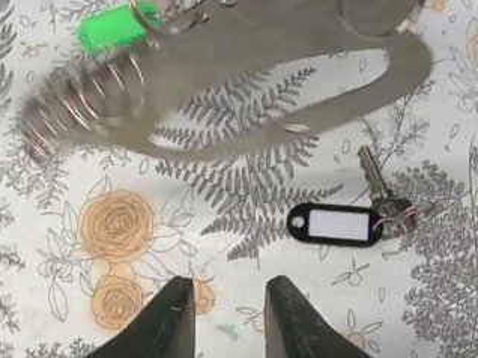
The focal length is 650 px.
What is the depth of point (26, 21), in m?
0.388
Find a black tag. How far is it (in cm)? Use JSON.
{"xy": [325, 224], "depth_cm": 33.4}
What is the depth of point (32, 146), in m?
0.360
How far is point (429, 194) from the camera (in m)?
0.339
